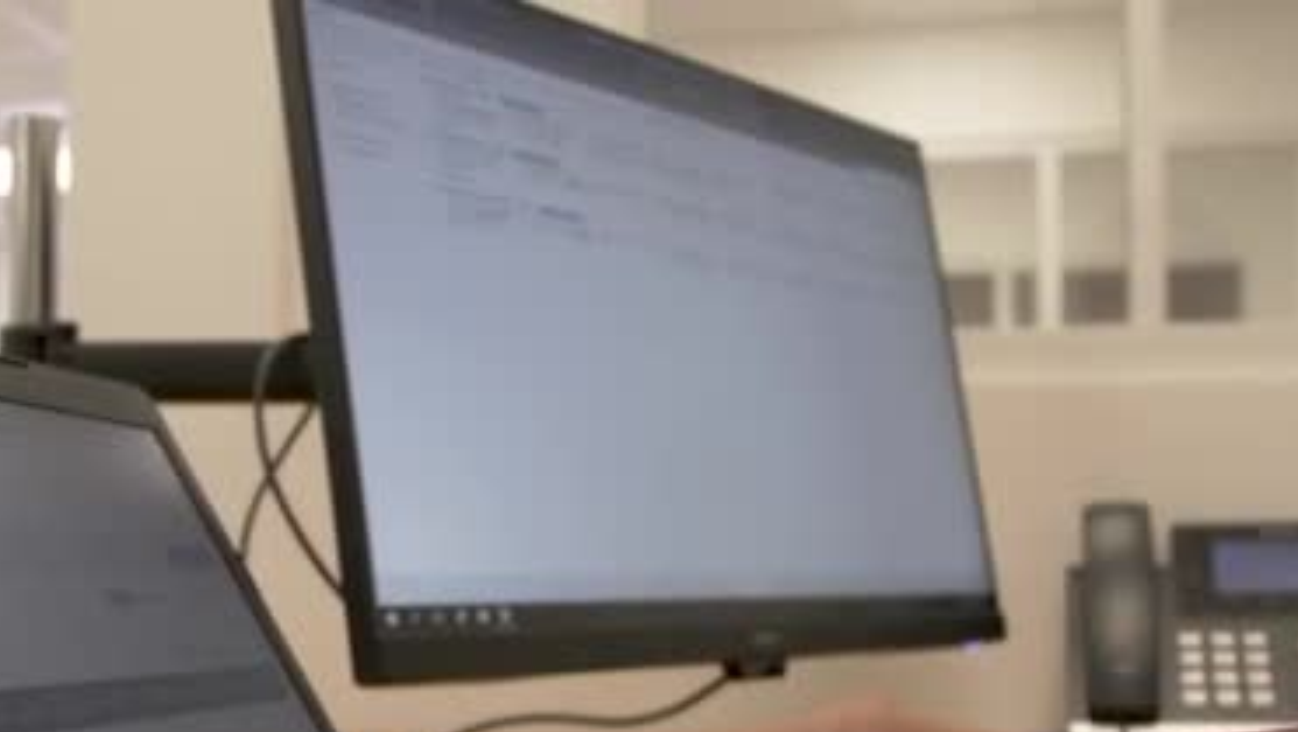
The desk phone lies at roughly 1.55 m from the camera.
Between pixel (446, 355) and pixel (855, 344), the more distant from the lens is pixel (855, 344).
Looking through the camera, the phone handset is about 1.55 m away.
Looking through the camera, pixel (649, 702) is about 1.70 m away.
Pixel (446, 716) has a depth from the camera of 1.70 m.
